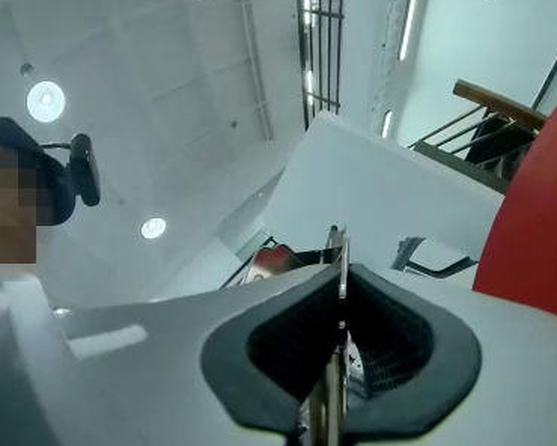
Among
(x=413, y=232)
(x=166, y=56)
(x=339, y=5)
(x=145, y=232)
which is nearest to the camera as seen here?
(x=413, y=232)

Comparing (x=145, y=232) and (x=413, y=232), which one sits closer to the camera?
(x=413, y=232)

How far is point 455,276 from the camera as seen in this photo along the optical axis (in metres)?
1.016

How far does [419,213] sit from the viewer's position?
4.679ft

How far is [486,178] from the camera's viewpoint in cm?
99.7

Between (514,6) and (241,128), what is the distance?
649.8 cm

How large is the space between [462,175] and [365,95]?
2344 mm

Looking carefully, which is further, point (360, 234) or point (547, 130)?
point (360, 234)

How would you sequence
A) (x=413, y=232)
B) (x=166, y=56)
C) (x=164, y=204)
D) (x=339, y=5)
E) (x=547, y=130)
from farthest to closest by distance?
(x=164, y=204), (x=166, y=56), (x=339, y=5), (x=413, y=232), (x=547, y=130)

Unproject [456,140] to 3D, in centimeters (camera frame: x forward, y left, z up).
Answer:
(223.9, -231.5, 97.7)

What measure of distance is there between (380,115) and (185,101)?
4203 mm

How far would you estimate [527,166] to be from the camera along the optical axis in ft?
1.822

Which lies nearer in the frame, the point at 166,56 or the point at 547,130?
the point at 547,130

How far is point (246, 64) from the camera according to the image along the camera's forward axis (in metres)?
4.791

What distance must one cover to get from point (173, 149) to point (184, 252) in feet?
8.190

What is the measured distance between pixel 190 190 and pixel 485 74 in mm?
7017

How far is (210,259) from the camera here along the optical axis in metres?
6.135

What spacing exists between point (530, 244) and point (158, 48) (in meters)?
5.415

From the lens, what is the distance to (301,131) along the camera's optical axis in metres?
7.264

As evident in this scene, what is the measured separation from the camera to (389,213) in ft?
5.558

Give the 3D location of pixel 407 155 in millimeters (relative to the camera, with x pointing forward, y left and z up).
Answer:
(1193, -775, 384)

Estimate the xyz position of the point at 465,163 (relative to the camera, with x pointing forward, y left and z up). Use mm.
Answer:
(1075, -1158, 313)

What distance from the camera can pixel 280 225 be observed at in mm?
4163
